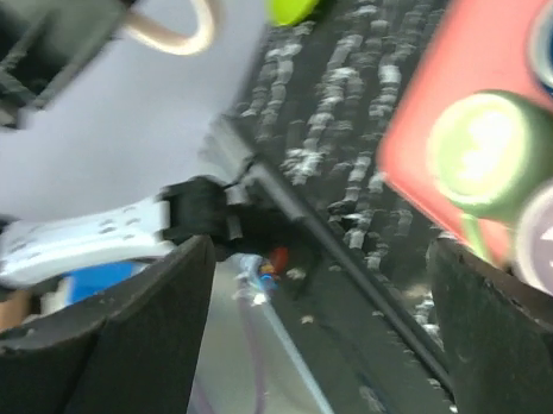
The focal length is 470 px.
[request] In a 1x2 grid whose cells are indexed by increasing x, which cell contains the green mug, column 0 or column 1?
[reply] column 1
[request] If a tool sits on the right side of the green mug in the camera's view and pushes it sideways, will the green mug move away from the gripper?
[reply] no
